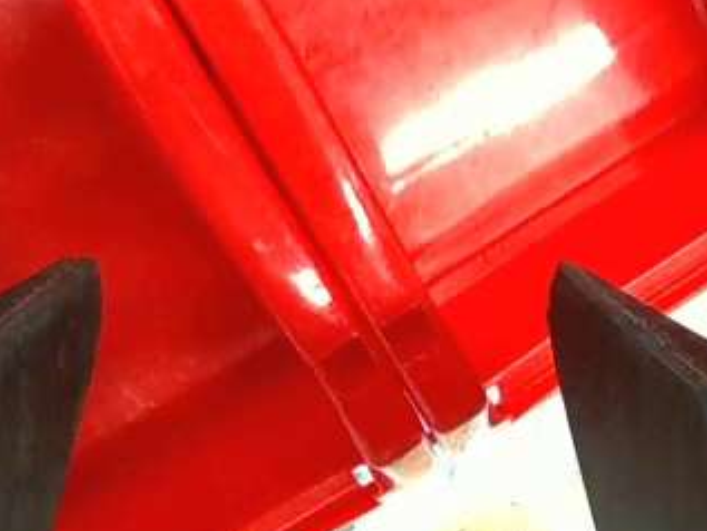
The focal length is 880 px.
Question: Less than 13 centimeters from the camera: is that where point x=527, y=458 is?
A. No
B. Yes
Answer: A

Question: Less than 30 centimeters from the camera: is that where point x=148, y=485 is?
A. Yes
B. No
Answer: A

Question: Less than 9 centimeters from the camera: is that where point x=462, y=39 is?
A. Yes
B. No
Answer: B

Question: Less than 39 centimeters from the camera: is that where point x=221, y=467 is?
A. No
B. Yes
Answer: B

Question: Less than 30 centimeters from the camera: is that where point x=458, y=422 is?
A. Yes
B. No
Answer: A

